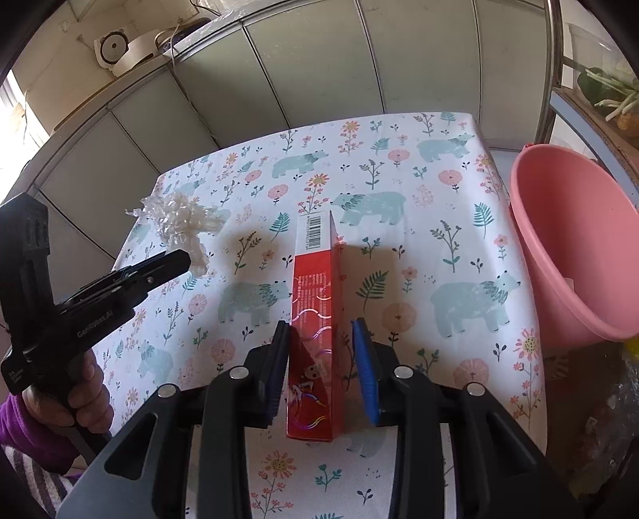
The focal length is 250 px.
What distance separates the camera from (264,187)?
0.266 m

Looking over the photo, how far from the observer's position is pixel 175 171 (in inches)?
14.57

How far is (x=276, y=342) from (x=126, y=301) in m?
0.095

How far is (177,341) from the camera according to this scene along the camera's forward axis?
191 mm

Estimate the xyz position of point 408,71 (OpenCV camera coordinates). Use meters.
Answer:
(0.309, -0.677, 0.632)

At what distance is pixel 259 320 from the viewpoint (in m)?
0.181

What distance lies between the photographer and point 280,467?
11.6 centimetres

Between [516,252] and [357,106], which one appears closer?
[516,252]

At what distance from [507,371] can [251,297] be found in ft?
0.637

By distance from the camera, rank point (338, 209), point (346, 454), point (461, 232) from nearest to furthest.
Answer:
1. point (346, 454)
2. point (461, 232)
3. point (338, 209)

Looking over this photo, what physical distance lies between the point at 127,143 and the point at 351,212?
857 mm

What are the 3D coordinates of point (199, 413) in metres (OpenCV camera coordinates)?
(-0.039, 0.048, 0.062)

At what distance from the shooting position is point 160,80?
623 millimetres

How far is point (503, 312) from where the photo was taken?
0.410ft

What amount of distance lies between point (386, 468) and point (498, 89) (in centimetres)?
109.8

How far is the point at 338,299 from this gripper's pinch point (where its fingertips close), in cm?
2.6

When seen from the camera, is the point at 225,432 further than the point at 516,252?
No

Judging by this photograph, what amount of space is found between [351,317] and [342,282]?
0.029 m

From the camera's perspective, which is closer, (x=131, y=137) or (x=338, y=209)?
(x=338, y=209)

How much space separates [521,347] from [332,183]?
21.5cm

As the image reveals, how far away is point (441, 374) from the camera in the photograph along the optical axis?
0.124 m

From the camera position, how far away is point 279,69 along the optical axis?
693mm

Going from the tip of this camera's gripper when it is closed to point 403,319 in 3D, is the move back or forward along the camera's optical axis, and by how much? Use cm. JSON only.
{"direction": "forward", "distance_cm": 2.2}

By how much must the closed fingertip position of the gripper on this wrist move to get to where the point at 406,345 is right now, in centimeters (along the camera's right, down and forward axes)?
(5.2, 1.5, 1.2)

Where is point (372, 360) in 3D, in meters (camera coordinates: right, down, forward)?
(0.019, 0.036, 0.087)

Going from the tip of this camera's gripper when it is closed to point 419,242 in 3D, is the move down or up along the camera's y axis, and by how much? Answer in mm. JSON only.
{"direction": "up", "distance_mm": 53}

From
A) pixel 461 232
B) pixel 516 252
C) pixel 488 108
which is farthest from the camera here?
pixel 488 108
